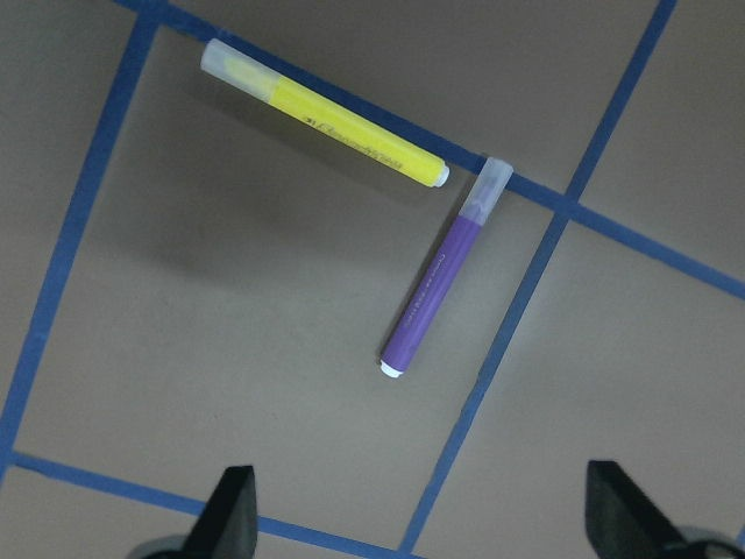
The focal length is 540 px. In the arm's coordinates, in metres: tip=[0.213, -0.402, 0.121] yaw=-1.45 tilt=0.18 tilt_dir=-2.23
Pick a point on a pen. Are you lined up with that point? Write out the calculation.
Pen: at (417, 317)
Spot straight below the gripper: (368, 336)
Error right in the image ~ 0.024 m
Error up in the image ~ 0.010 m
Image right, in the arm's axes = (cos(yaw), sin(yaw)) = (cos(-1.45), sin(-1.45)) = (0.121, -0.993)
Image up, in the arm's axes = (-sin(yaw), cos(yaw)) = (0.993, 0.121)
Move = error right * image right + error up * image up = 0.024 * (0.121, -0.993) + 0.010 * (0.993, 0.121) = (0.013, -0.023) m
New position = tip + move = (0.213, -0.402) + (0.013, -0.023) = (0.226, -0.425) m
Length of the move = sqrt(0.013**2 + (-0.023)**2) = 0.026 m
Lined up (within 0.02 m)? 0.026 >= 0.02, so no
